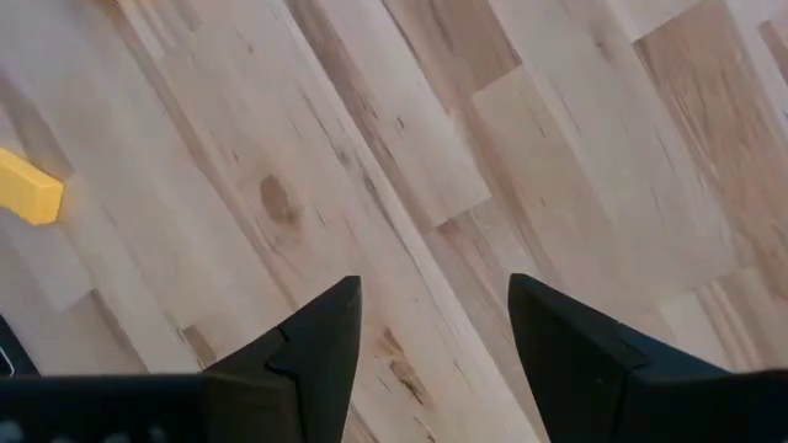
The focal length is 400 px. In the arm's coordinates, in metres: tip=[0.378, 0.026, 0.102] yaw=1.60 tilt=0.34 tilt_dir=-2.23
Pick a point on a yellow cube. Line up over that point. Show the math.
Yellow cube: at (31, 191)
Spot straight below the gripper: (474, 229)
Offset right in the picture ~ -0.280 m
Offset up in the picture ~ 0.017 m
Picture right, in the arm's axes = (cos(yaw), sin(yaw)) = (cos(1.60), sin(1.60)) = (-0.029, 1.000)
Picture up, in the arm's axes = (-sin(yaw), cos(yaw)) = (-1.000, -0.029)
Move = offset right * picture right + offset up * picture up = -0.280 * (-0.029, 1.000) + 0.017 * (-1.000, -0.029) = (-0.009, -0.280) m
New position = tip + move = (0.378, 0.026) + (-0.009, -0.280) = (0.369, -0.254) m
Distance to move = sqrt((-0.009)**2 + (-0.280)**2) = 0.280 m
Lined up to begin with (within 0.02 m)? 0.280 >= 0.02, so no
